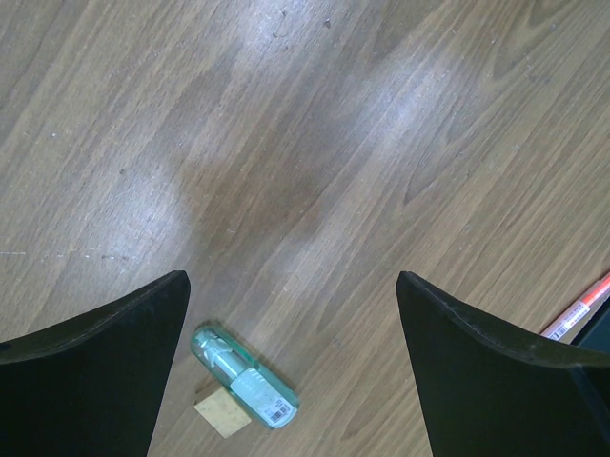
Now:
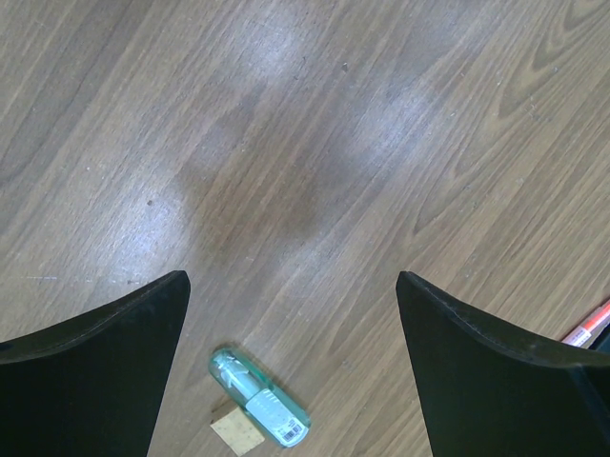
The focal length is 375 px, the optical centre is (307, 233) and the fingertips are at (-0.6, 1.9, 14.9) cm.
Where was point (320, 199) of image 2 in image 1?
[304, 167]
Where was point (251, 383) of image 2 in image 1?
[236, 362]
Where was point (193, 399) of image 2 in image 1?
[177, 379]
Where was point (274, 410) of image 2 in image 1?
[260, 390]
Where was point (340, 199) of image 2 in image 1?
[326, 167]
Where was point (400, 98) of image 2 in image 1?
[388, 58]
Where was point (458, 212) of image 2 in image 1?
[451, 181]
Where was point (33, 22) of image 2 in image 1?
out of view
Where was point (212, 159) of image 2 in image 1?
[187, 124]
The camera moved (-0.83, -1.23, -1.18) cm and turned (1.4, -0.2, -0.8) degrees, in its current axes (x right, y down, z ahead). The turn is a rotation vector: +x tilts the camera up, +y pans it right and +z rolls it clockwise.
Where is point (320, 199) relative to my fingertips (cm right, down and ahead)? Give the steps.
Match in image 1: (304, 167)
Lens distortion: small
With the camera's turn undone = (304, 167) rotated by (-1.4, 0.2, 0.8) degrees = (306, 176)
Parallax in y = 176 − 199 = -23 px
Pixels from centre = 176 − 233 = -57 px
Depth = (focal length × move down − pixels from centre × move ahead) / parallax = (375 × (-1.23) − (-57) × (-1.18)) / (-23) = (-461.25 − 67.26) / (-23) = -528.51 / (-23) = 23.0 cm
Right of the camera = (x − centre x) × depth / focal length = (320 − 307) × 23.0 / 375 = 0.8 cm
Down from the camera = (y − centre y) × depth / focal length = (199 − 233) × 23.0 / 375 = -2.1 cm
Offset = (right, down, depth) − fingertips = (0.8, -2.1, 23.0) − (-0.6, 1.9, 14.9) = (1.4, -4.0, 8.1) cm
Between the fingers? no
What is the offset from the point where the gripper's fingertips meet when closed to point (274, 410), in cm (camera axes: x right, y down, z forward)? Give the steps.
Match in image 1: (260, 390)
Lens distortion: small
With the camera's turn undone = (260, 390) rotated by (-1.4, 0.2, 0.8) degrees = (259, 400)
Parallax in x = 259 − 274 = -15 px
Pixels from centre = 259 − 307 = -48 px
Depth = (focal length × move right − pixels from centre × move ahead) / parallax = (375 × (-0.83) − (-48) × (-1.18)) / (-15) = (-311.25 − 56.64) / (-15) = -367.89 / (-15) = 24.5 cm
Right of the camera = (x − centre x) × depth / focal length = (274 − 307) × 24.5 / 375 = -2.2 cm
Down from the camera = (y − centre y) × depth / focal length = (410 − 233) × 24.5 / 375 = 11.6 cm
Offset = (right, down, depth) − fingertips = (-2.2, 11.6, 24.5) − (-0.6, 1.9, 14.9) = (-1.6, 9.7, 9.6) cm
Between the fingers? no
